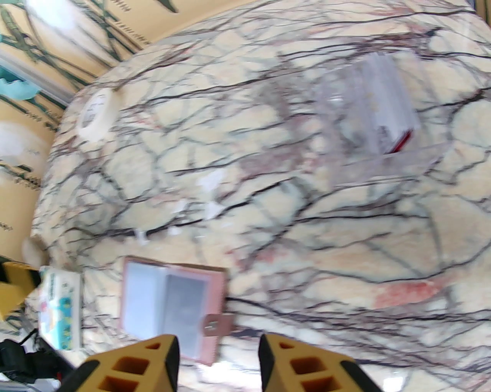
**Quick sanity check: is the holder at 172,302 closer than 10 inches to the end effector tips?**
yes

